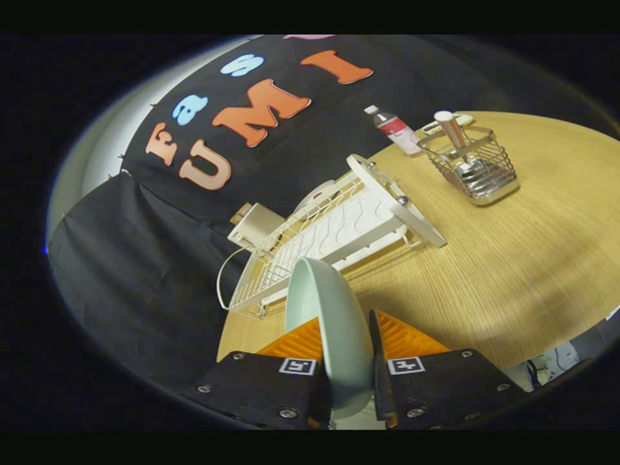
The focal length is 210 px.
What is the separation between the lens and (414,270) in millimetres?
219

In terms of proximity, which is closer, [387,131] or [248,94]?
[387,131]

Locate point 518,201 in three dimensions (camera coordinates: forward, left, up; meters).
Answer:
(0.137, -0.212, 0.042)

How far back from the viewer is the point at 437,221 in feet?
0.767

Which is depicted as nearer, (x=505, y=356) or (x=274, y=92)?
(x=505, y=356)

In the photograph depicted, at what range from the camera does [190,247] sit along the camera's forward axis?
1073 millimetres

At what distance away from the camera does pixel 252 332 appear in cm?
46.3

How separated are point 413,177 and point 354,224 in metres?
0.160

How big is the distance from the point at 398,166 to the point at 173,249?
1187mm

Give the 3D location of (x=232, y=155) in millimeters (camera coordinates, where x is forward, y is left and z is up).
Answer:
(806, 343, 372)

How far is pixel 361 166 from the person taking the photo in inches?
8.85

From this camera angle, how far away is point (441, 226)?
0.729 ft

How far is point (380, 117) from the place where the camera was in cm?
39.1

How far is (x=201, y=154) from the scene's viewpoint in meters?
0.819

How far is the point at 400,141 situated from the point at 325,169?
40.1 centimetres

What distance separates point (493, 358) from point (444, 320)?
68 mm

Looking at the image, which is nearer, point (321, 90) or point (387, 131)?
point (387, 131)

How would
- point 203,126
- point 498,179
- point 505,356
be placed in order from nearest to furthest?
1. point 505,356
2. point 498,179
3. point 203,126

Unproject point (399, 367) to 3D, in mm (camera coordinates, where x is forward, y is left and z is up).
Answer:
(60, -32, -60)

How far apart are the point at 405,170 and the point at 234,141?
2.261 feet

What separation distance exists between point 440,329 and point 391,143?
72.5 cm

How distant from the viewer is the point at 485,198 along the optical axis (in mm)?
170

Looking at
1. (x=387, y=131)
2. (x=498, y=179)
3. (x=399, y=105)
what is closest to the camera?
(x=498, y=179)
